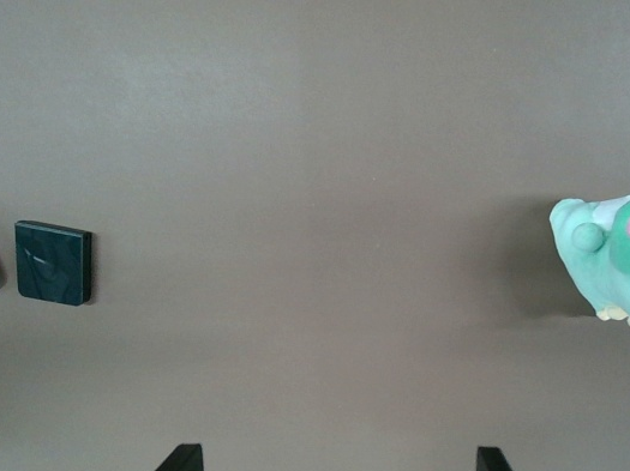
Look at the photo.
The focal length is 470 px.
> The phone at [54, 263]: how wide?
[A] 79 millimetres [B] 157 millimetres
A
